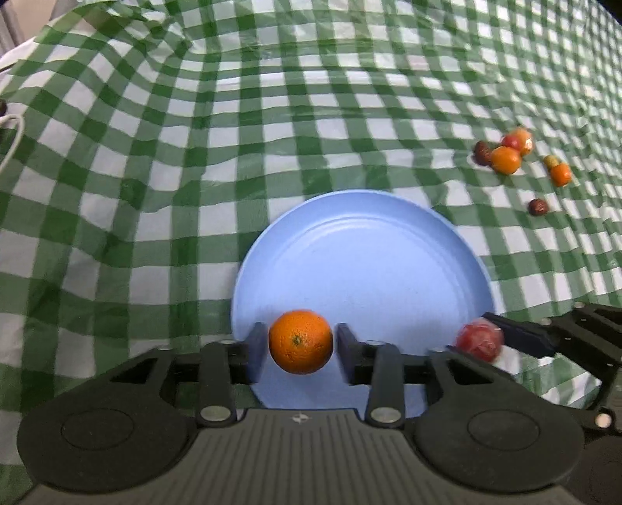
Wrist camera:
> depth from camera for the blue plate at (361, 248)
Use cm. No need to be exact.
23 cm.
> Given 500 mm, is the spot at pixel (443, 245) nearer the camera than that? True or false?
true
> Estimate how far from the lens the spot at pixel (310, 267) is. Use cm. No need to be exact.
Estimated at 22 cm.
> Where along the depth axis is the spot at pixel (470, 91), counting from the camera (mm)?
Roughly 355 mm from the viewpoint.
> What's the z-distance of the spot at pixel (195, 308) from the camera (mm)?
The spot at pixel (195, 308) sits about 203 mm away.
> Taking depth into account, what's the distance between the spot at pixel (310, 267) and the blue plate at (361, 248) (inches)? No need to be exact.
Just about 2 in.
